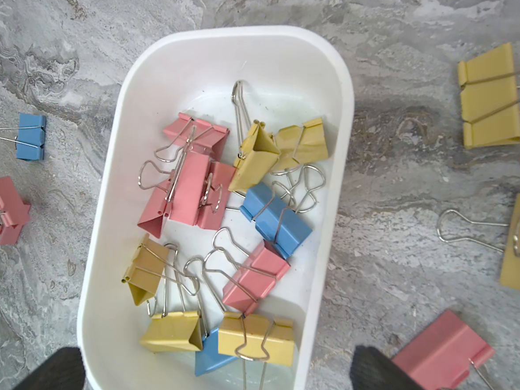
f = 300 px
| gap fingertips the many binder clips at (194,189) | 14cm |
